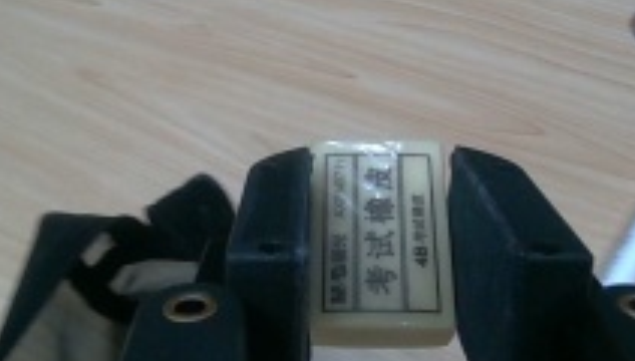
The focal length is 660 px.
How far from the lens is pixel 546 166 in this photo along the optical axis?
29.1 cm

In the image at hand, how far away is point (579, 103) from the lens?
314 millimetres

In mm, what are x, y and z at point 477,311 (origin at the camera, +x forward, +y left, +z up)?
(87, -21, -17)

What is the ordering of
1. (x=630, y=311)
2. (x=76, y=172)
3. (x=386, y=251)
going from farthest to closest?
(x=76, y=172), (x=386, y=251), (x=630, y=311)

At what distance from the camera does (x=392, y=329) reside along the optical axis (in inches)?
3.71

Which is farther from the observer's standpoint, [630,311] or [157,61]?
[157,61]

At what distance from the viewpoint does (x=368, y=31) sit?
36.4cm

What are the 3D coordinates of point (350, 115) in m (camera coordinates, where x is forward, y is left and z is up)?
(0.322, -0.016, 0.032)

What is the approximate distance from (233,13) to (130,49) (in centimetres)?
6.3

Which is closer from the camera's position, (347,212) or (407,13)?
(347,212)

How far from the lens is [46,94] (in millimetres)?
352

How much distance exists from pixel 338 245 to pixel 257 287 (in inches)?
1.13

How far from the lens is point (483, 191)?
8.9 cm

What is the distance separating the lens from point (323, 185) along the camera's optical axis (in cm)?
11.3

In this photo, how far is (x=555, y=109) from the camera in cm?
31.3

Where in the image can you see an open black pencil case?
(76,281)

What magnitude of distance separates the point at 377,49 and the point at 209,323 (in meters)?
0.299

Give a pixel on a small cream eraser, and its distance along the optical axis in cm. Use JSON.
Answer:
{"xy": [380, 254], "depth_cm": 10.1}

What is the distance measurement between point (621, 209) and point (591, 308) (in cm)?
22.3
